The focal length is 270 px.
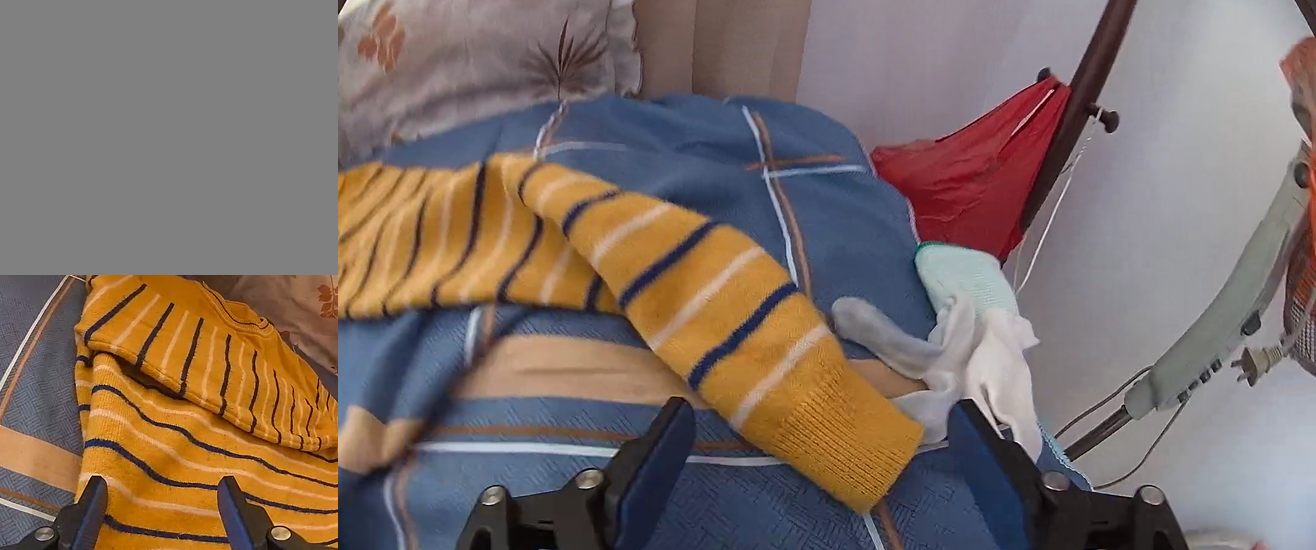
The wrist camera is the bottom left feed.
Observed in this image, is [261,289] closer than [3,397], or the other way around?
[3,397]

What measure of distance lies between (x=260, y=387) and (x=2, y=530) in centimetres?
27.6

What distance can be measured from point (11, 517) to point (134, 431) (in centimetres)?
9.2

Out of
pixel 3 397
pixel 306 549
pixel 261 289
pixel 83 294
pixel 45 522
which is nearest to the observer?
pixel 306 549

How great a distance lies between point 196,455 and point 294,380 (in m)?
0.27

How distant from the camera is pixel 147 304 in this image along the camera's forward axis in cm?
26.0

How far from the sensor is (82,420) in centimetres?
17.7

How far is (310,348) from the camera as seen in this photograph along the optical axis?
50.6 centimetres

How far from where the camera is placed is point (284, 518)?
22.6cm

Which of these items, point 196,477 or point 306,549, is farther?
point 196,477

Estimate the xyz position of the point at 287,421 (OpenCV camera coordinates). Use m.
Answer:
(0.149, 0.011, 0.309)

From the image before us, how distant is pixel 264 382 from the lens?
29.5cm

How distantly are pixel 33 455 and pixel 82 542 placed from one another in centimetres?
9.0

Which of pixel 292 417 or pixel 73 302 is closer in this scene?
pixel 73 302

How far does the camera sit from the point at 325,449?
0.34 meters

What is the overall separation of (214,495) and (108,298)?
185mm

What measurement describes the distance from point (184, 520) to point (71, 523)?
0.339 ft

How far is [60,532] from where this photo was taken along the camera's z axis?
76 millimetres

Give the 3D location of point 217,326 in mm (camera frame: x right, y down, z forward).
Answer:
(62, -109, 321)

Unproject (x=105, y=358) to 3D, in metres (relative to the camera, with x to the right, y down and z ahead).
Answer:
(-0.046, -0.040, 0.187)

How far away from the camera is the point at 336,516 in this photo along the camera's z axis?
0.28 metres

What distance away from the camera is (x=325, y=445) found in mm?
310

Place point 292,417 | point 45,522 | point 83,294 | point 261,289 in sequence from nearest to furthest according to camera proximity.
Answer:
point 45,522 < point 83,294 < point 292,417 < point 261,289
